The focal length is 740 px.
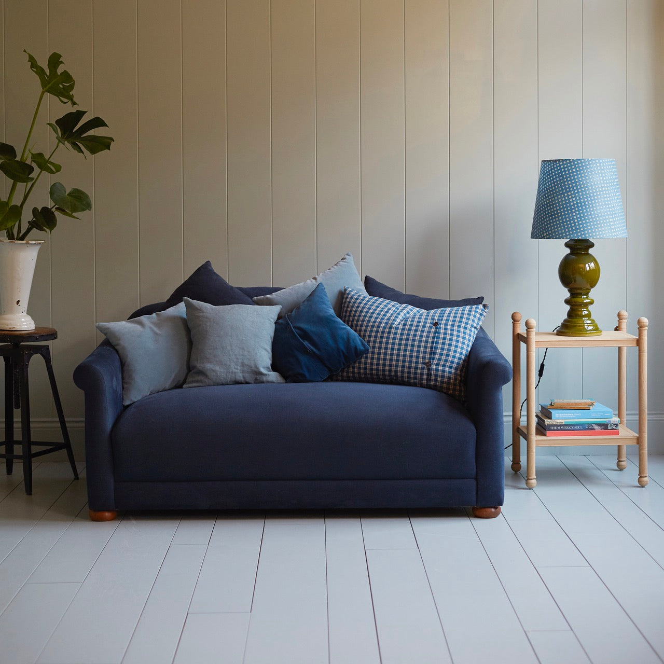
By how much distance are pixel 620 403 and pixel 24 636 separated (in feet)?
9.03

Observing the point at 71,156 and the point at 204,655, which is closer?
the point at 204,655

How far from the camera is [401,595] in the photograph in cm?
223

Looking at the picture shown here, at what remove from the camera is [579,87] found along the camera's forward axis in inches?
147

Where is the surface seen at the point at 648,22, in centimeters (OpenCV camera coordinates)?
(159, -156, 372)

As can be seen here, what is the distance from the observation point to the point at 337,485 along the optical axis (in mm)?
2895

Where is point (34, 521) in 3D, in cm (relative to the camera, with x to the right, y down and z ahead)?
(-118, 75, 292)

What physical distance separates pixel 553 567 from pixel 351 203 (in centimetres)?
208

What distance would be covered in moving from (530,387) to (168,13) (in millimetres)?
2537

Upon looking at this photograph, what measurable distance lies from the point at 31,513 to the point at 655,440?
10.0 ft

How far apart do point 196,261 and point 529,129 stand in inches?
72.1

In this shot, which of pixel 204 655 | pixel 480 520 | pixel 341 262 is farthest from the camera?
pixel 341 262

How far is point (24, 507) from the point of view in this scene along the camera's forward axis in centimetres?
308

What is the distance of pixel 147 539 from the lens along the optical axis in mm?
2729

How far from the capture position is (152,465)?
9.45 ft

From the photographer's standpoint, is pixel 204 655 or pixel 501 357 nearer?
pixel 204 655

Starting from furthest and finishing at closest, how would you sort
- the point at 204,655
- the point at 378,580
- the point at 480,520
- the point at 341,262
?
the point at 341,262, the point at 480,520, the point at 378,580, the point at 204,655

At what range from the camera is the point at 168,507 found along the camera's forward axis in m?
2.92

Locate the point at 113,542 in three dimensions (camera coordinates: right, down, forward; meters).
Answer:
(-0.79, 0.77, 2.69)

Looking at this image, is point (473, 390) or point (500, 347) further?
point (500, 347)

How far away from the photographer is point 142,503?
2.90m

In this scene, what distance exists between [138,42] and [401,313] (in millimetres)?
1911

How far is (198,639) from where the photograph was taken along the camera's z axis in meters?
1.98
